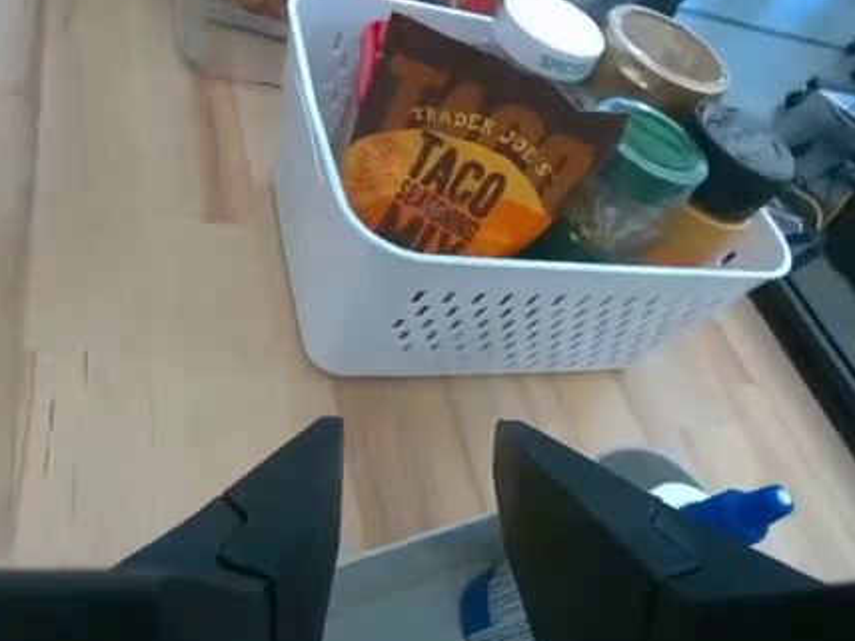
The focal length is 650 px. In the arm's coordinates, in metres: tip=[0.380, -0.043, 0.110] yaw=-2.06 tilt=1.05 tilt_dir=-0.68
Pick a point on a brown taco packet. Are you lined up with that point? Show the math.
Brown taco packet: at (458, 168)
Going straight down, the gripper lands at: (284, 621)
Error right in the image ~ 0.033 m
Error up in the image ~ 0.130 m
Image right, in the arm's axes = (cos(yaw), sin(yaw)) = (cos(-2.06), sin(-2.06)) = (-0.470, -0.883)
Image up, in the arm's axes = (-sin(yaw), cos(yaw)) = (0.883, -0.470)
Move = error right * image right + error up * image up = 0.033 * (-0.470, -0.883) + 0.130 * (0.883, -0.470) = (0.099, -0.090) m
Target = tip + move = (0.380, -0.043) + (0.099, -0.090) = (0.479, -0.133) m
Length of the move = sqrt(0.099**2 + (-0.090)**2) = 0.134 m
Lined up (within 0.02 m)? 0.134 >= 0.02, so no
